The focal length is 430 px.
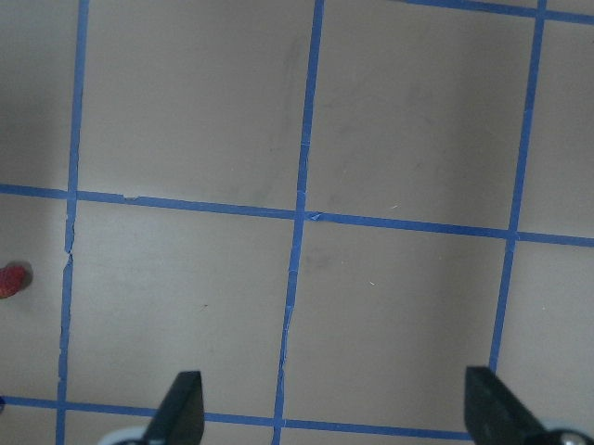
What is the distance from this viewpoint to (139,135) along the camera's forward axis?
45.6 cm

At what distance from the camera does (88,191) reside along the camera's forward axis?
45.9 cm

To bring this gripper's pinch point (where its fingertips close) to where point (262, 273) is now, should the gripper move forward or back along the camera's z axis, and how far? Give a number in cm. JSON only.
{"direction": "forward", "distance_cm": 31.2}

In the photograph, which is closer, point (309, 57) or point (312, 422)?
point (309, 57)

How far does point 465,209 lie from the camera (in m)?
0.47

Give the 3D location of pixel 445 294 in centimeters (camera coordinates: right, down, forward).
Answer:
(16.5, 7.8, 48.0)

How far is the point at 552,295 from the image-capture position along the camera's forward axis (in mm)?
483

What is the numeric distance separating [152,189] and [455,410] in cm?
42.0

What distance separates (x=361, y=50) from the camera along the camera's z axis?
45.3 centimetres

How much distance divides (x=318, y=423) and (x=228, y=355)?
129mm

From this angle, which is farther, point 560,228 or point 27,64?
point 560,228

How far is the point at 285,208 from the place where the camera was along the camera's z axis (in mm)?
466

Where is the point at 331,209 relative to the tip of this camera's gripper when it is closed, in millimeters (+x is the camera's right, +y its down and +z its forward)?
(24, -74, 307)

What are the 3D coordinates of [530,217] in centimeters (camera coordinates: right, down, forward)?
(25.6, -0.7, 47.4)

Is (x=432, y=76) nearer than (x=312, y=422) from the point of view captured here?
Yes

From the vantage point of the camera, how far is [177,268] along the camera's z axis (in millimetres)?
469

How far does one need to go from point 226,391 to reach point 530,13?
0.53 m

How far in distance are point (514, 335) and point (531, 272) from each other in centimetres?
7.4

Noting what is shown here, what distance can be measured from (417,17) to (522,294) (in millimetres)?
324

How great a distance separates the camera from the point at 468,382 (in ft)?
0.47

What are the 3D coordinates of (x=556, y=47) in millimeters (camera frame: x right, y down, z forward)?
(276, -189, 457)

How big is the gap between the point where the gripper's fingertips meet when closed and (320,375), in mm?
343

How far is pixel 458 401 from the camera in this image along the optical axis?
492 millimetres

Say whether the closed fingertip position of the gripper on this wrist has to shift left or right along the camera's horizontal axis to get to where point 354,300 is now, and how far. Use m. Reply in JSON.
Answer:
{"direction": "right", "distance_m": 0.050}

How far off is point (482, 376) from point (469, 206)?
14.43 inches
